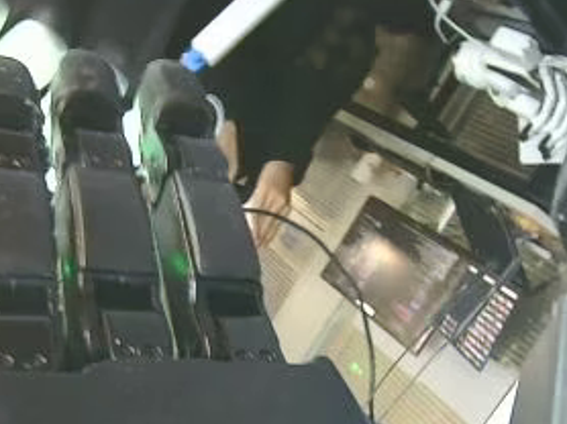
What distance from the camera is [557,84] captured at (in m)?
1.214

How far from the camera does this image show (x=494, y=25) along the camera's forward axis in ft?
3.756

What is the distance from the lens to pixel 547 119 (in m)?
1.239

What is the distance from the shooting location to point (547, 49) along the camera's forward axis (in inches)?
45.88
